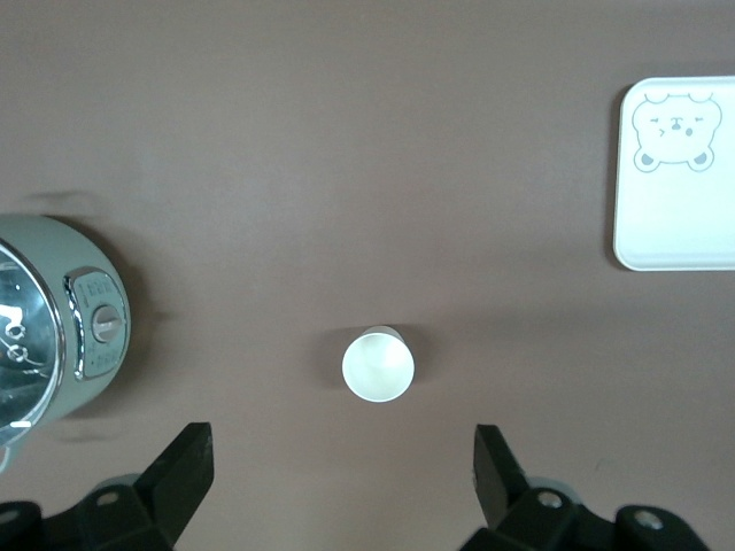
Quick check: fingertips to the cup seen at 379,361, along the approach axis, how far? Report lengths in centimeters. Answer in JSON. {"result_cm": 31}
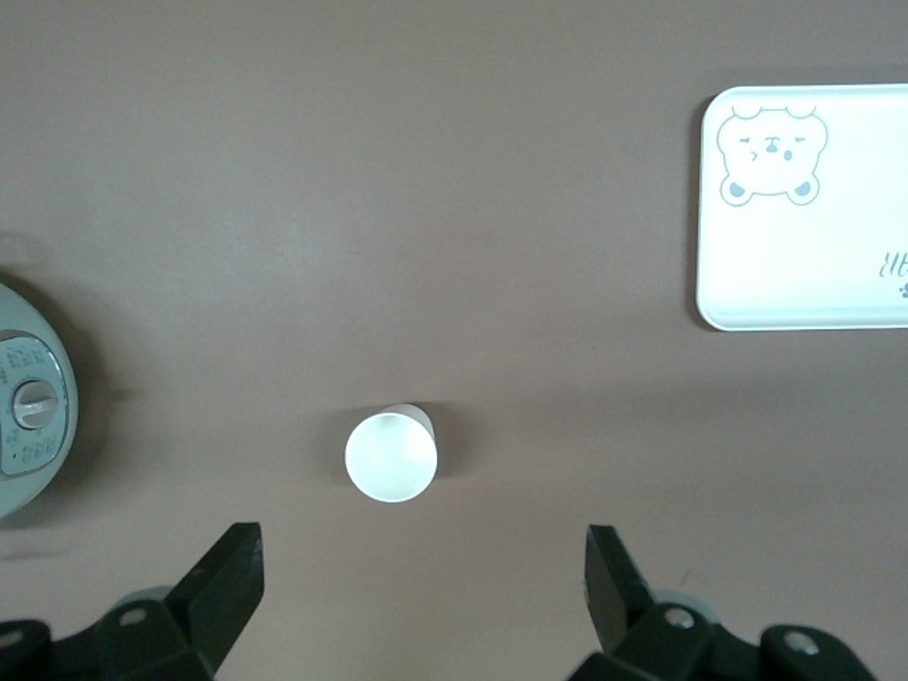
Quick check: fingertips to the cup seen at 392,454, along the approach axis, how far? Report lengths in centimeters. Answer in JSON. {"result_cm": 30}
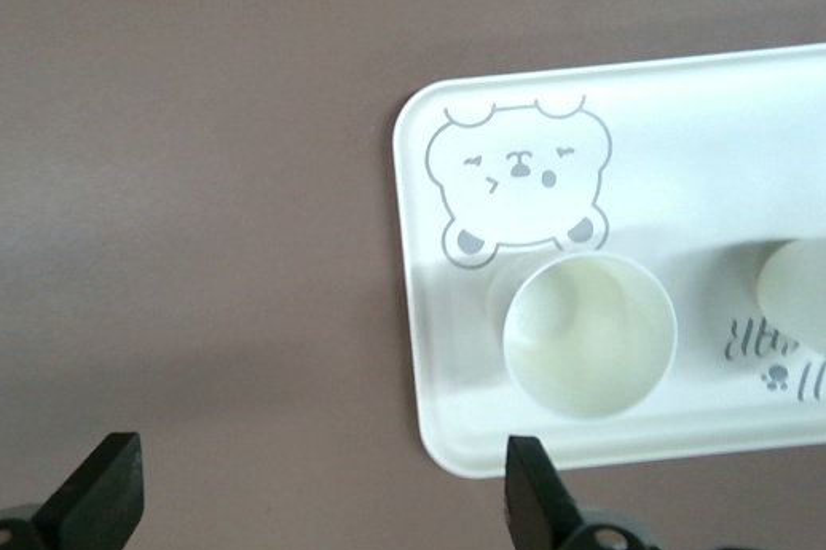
Quick check: fingertips to the cup seen at 812,282, along the approach axis, how far? Report lengths in centimeters. Answer in JSON. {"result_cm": 14}
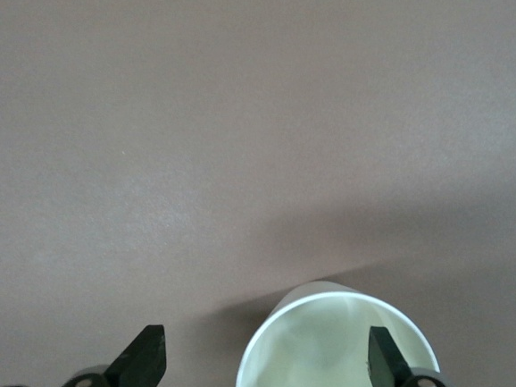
Quick check: fingertips to the cup seen at 302,371, along the approach axis, how far? Report lengths in centimeters. Answer in JSON. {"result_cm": 3}
